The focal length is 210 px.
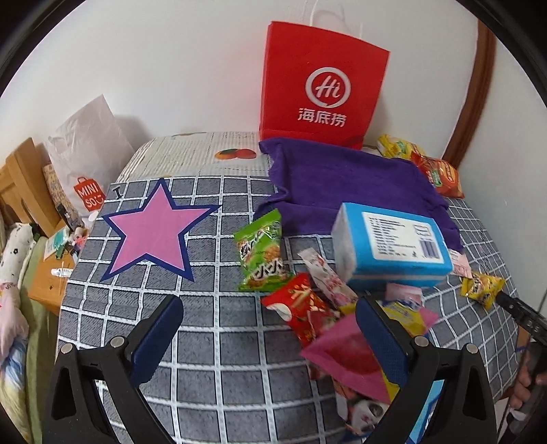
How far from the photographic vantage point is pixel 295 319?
18.2 centimetres

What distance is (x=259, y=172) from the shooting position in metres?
0.356

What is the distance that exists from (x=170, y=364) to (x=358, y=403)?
0.547ft

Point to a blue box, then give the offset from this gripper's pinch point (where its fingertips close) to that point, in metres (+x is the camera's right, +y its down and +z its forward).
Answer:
[390,243], offset (0.130, -0.028, 0.070)

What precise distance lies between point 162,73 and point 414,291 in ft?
1.999

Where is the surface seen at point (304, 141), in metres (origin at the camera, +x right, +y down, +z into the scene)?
(0.068, -0.190, 0.380)

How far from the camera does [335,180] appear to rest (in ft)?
1.165

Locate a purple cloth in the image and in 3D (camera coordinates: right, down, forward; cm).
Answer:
[345, 184], at (13.6, -9.6, 35.2)

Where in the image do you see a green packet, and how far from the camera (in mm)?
(261, 252), 195 mm

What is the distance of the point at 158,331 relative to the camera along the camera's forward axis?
0.255 feet

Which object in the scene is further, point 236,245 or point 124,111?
point 124,111

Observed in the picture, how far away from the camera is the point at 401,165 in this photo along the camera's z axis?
39.1 centimetres

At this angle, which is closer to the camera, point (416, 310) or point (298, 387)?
point (416, 310)

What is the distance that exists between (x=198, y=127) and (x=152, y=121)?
12.5cm

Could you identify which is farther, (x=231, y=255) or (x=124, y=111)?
(x=124, y=111)

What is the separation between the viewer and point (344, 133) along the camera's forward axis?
1.238ft

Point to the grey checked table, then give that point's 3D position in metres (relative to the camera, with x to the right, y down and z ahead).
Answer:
[218,341], at (-0.048, 0.098, 0.178)

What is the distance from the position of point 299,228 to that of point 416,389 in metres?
0.233

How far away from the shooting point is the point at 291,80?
289 mm

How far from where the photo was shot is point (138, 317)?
17.7cm

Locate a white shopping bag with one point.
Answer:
[85, 150]

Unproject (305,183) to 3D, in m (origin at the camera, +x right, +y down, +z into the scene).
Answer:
(0.060, -0.090, 0.339)

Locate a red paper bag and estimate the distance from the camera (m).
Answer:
[321, 85], 0.295 m
